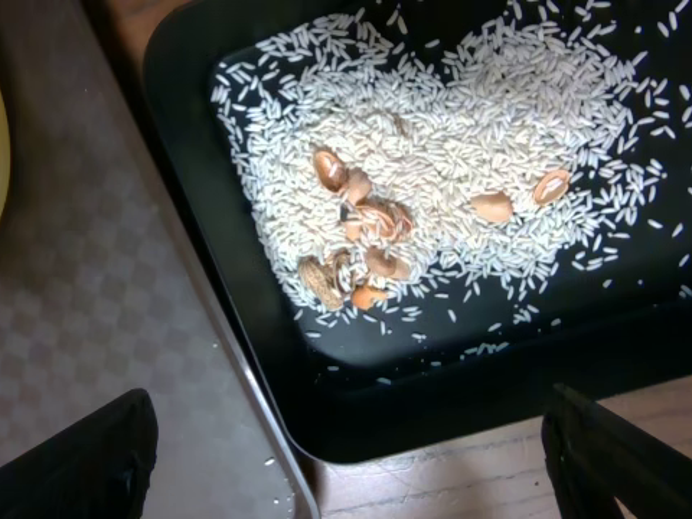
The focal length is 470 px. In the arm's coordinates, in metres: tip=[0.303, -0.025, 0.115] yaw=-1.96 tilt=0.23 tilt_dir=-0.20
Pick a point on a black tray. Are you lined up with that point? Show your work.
Black tray: at (637, 338)
Where the gripper would land: (353, 281)
Gap right in the image ≈ 0.127 m
Gap up in the image ≈ -0.022 m
Image right, in the arm's axes = (cos(yaw), sin(yaw)) = (cos(-1.96), sin(-1.96)) = (-0.379, -0.925)
Image up, in the arm's axes = (-sin(yaw), cos(yaw)) = (0.925, -0.379)
Move = gap right * image right + gap up * image up = 0.127 * (-0.379, -0.925) + (-0.022) * (0.925, -0.379) = (-0.068, -0.109) m
Target = tip + move = (0.303, -0.025) + (-0.068, -0.109) = (0.235, -0.134) m
Length of the move = sqrt((-0.068)^2 + (-0.109)^2) = 0.128 m
Lined up (within 0.02 m)? 0.128 >= 0.02, so no
